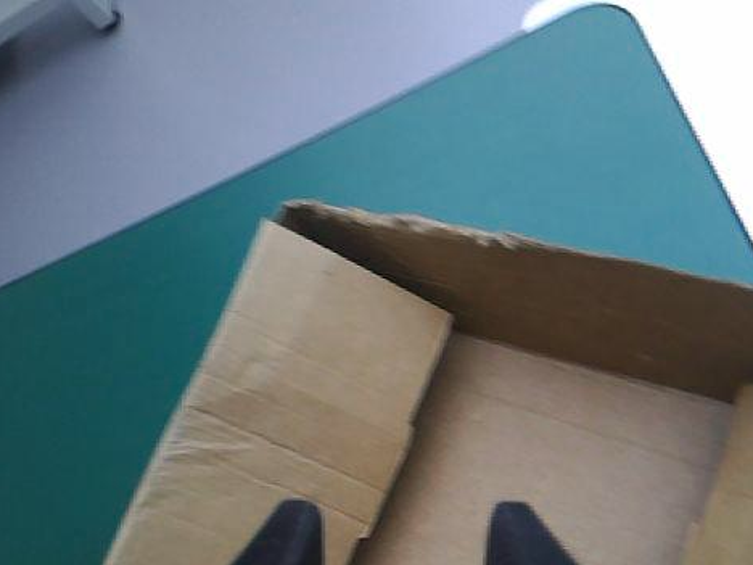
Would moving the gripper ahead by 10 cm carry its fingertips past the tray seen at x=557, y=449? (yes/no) No
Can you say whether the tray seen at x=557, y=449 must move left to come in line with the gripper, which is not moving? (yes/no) Yes
